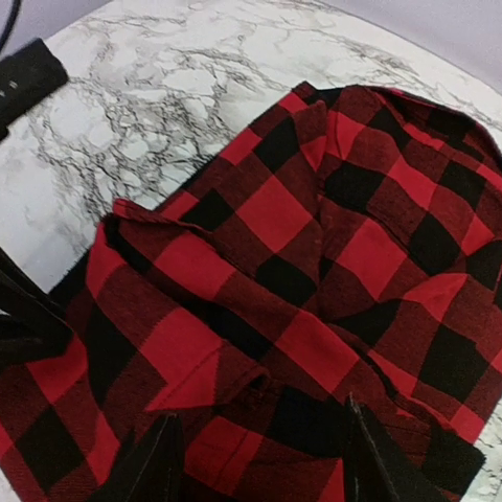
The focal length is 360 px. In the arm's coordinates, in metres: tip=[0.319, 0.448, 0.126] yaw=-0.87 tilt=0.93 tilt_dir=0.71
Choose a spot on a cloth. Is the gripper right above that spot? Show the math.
Cloth: at (349, 251)
Going straight down, the gripper lands at: (256, 426)
Error right in the image ≈ 0.061 m
Error up in the image ≈ 0.105 m
Image right, in the arm's axes = (cos(yaw), sin(yaw)) = (cos(-0.87), sin(-0.87)) = (0.645, -0.764)
Image up, in the arm's axes = (-sin(yaw), cos(yaw)) = (0.764, 0.645)
Move = error right × image right + error up × image up = 0.061 × (0.645, -0.764) + 0.105 × (0.764, 0.645) = (0.120, 0.021) m
New position = tip + move = (0.319, 0.448) + (0.120, 0.021) = (0.439, 0.469) m
Distance to move = √(0.120² + 0.021²) = 0.122 m
Lined up (within 0.02 m)? 0.122 ≥ 0.02, so no
